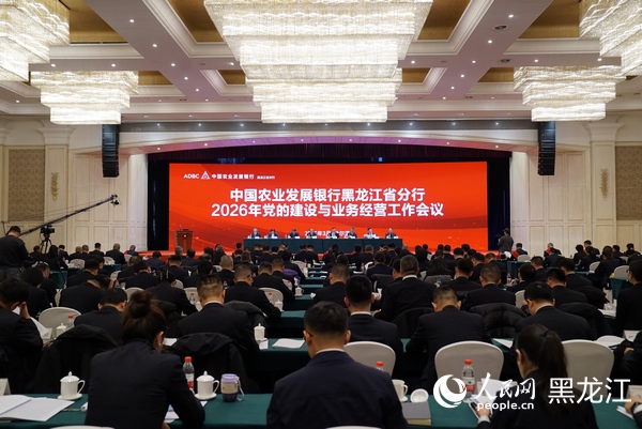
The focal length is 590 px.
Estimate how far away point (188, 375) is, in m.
2.81
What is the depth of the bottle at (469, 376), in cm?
299.4
